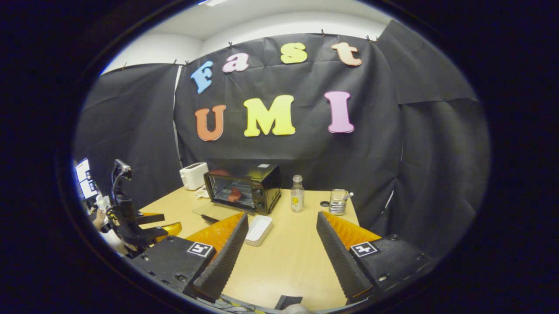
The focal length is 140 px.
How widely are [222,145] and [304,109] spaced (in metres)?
0.644

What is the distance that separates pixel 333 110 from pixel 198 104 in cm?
101.7

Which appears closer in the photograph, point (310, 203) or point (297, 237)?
point (297, 237)

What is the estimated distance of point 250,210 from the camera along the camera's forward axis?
0.571 m

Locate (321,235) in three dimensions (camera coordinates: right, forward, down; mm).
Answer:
(42, 118, 85)

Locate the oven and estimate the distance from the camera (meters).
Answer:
(243, 187), 0.752 meters

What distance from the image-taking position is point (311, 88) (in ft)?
2.450

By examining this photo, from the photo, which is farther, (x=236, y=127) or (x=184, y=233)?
(x=236, y=127)

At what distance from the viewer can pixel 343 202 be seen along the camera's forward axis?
51.1 cm

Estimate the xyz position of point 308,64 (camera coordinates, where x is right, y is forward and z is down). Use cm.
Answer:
(19.6, 70.1, -72.9)

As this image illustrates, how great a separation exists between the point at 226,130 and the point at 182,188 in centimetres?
64.1

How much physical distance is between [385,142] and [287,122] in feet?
2.139

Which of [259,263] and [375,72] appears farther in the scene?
[375,72]

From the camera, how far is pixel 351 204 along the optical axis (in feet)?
1.874

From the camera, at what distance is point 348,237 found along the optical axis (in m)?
0.086

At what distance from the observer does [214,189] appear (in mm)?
664

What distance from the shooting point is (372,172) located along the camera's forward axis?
747 millimetres

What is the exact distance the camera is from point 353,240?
0.080 metres
